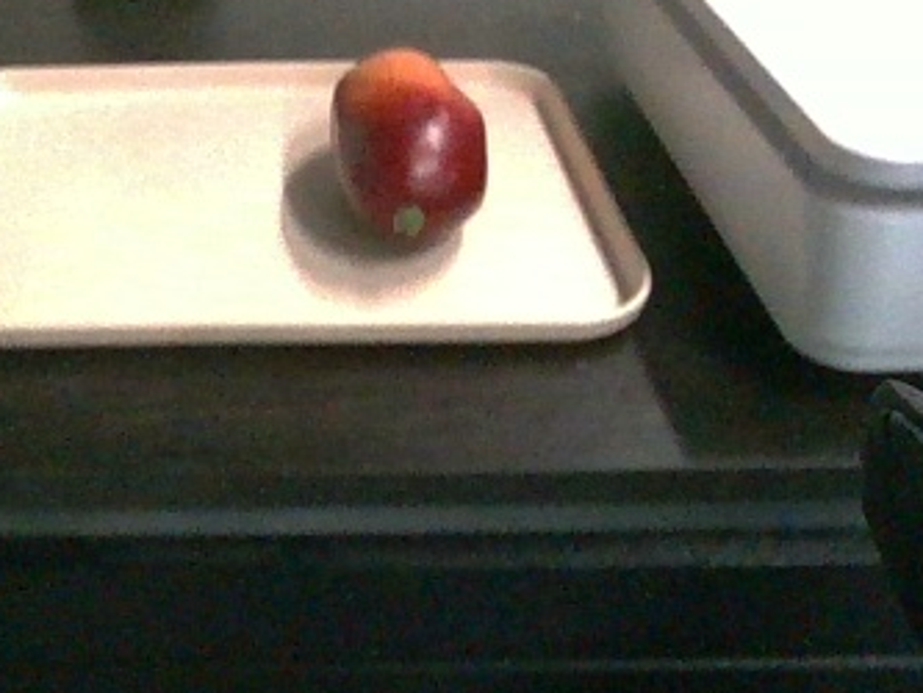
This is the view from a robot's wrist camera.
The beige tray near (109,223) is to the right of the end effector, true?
no

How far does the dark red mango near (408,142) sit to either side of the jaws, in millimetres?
33 mm right

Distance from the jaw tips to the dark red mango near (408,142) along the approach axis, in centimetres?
29.0 cm

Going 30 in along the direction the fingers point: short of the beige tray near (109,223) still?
no

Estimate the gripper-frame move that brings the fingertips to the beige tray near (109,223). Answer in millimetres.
85 mm left, 171 mm down, 319 mm forward

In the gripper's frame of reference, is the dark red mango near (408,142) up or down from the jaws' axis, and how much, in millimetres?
119 mm down

